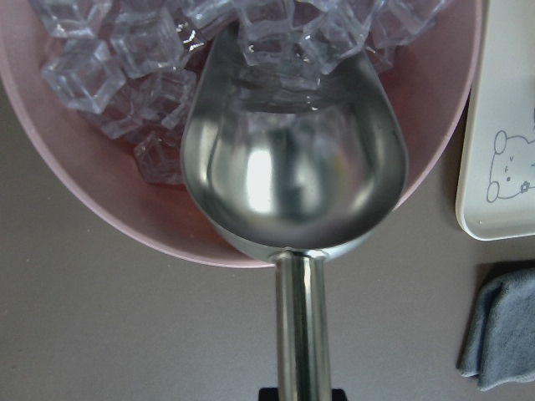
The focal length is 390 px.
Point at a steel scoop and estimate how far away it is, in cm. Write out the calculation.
Pixel: (294, 171)
Edges: (185, 183), (362, 239)
Apparent size = sqrt((362 - 185)^2 + (239 - 183)^2) = 186 px
Real size ≈ 6.8 cm
Distance = focal length * real size / apparent size = 390 * 6.8 / 186 = 14.3 cm
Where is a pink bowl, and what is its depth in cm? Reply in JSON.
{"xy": [428, 85], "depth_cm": 19.9}
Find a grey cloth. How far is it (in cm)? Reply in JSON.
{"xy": [498, 352], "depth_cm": 36.5}
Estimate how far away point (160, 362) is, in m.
0.287
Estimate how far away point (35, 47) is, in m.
0.154
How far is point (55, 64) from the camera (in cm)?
16.2
